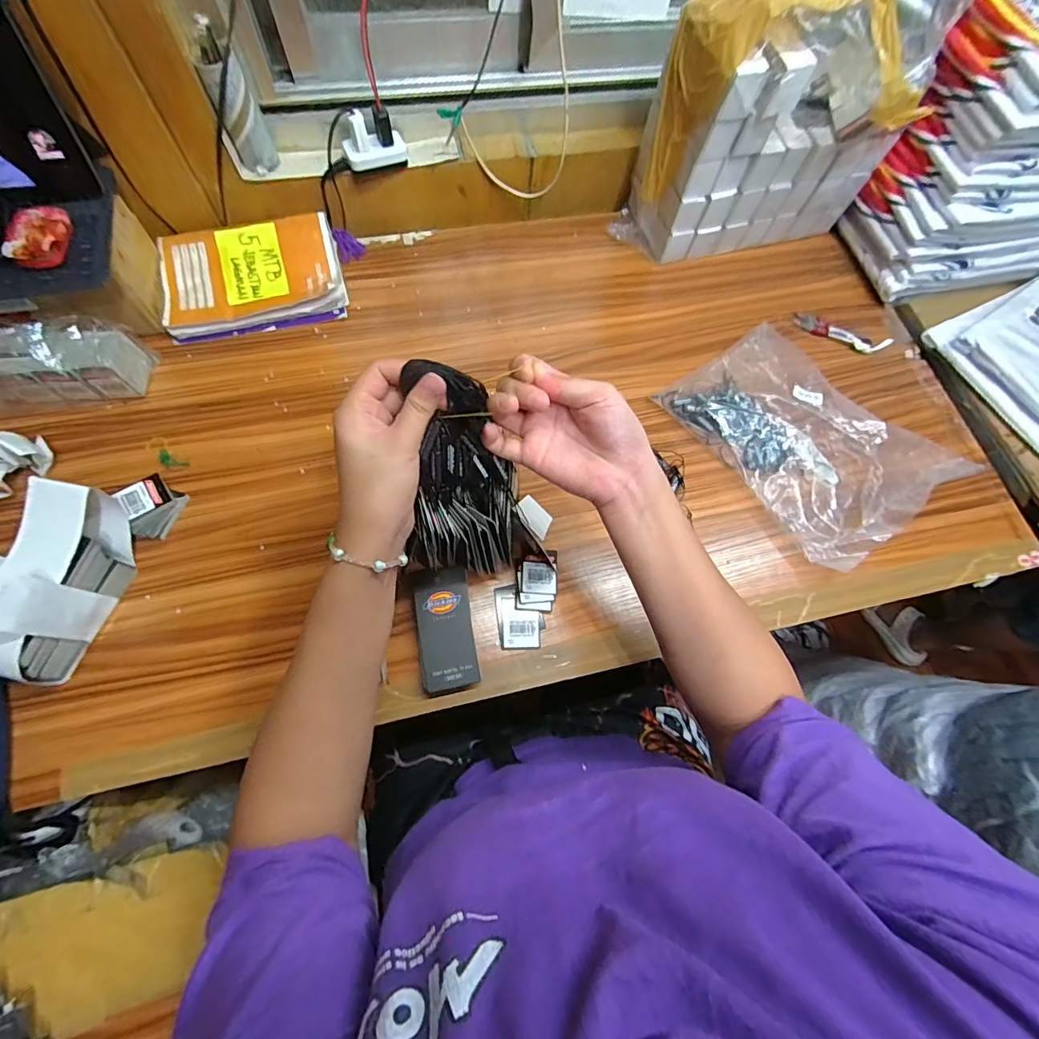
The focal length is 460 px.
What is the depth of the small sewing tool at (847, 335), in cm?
61.5
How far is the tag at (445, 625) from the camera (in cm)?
44.5
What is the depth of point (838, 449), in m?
0.49
